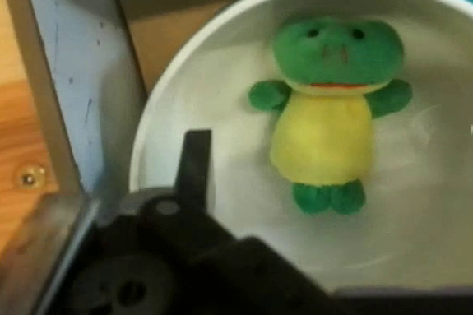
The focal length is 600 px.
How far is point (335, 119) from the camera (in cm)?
19.4
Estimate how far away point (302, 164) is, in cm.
19.8
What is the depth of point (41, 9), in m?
0.160
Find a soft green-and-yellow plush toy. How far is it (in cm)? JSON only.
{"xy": [340, 56], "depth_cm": 18.2}
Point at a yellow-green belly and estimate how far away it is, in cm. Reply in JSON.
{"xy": [325, 130], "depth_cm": 19.5}
